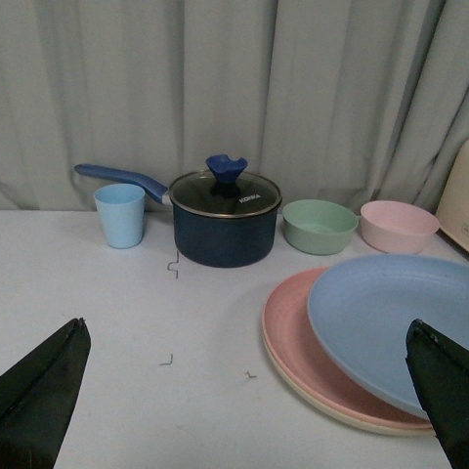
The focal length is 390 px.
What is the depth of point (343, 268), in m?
0.48
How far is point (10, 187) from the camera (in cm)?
68.4
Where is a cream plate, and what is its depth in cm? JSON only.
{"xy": [342, 416], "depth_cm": 34.5}
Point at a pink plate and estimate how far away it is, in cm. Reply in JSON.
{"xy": [293, 322], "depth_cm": 45.1}
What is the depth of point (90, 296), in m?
0.51
